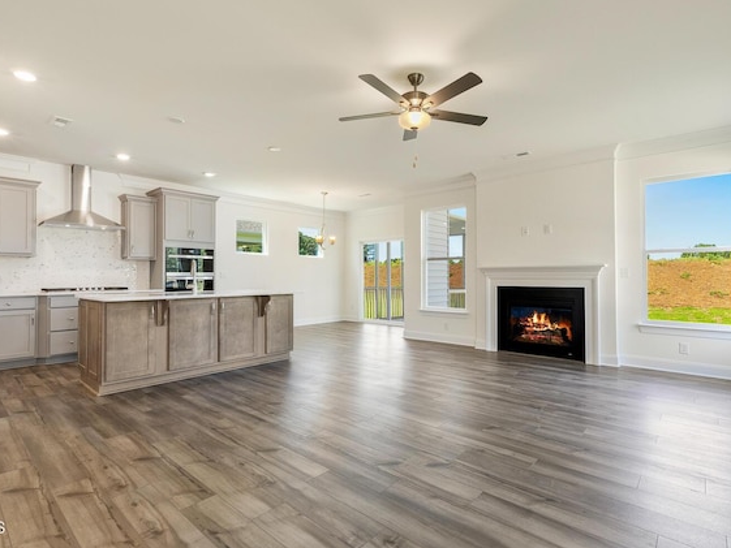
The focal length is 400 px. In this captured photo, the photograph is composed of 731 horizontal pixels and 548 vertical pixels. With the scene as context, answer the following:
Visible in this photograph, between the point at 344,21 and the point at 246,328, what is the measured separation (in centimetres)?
371

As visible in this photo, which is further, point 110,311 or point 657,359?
point 657,359

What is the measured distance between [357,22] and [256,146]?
289 centimetres

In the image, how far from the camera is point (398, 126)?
4.43 m

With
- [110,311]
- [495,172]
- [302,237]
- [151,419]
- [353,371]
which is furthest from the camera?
[302,237]

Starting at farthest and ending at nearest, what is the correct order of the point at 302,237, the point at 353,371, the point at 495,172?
the point at 302,237
the point at 495,172
the point at 353,371

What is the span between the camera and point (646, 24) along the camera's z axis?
2592 millimetres

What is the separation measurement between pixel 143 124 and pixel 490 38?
3.71 m

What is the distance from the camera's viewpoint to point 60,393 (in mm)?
4067

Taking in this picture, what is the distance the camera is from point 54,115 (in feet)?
13.8

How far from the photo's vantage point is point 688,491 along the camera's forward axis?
2095 millimetres

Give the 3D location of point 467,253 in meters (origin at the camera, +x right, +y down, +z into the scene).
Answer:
(1.74, -0.35, 6.75)

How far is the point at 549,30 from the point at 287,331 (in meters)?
4.42

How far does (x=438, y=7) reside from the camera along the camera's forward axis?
2.49 metres

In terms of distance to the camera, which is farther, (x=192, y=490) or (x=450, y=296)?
(x=450, y=296)

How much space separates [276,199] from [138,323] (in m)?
5.08

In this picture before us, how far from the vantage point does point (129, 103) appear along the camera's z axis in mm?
3936

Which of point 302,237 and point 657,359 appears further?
point 302,237

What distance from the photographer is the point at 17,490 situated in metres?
2.22

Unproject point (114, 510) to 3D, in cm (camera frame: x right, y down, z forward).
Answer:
(-124, 117, 201)

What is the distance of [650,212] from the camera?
5.03 meters

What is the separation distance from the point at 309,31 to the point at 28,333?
17.6 feet

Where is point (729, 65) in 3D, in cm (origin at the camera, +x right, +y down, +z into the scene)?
(288, -165, 308)
